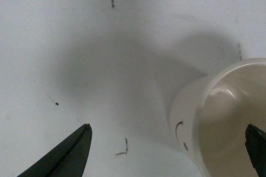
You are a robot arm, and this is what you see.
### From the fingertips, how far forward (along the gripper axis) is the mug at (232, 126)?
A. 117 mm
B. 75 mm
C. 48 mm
B.

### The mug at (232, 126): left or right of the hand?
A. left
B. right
B.

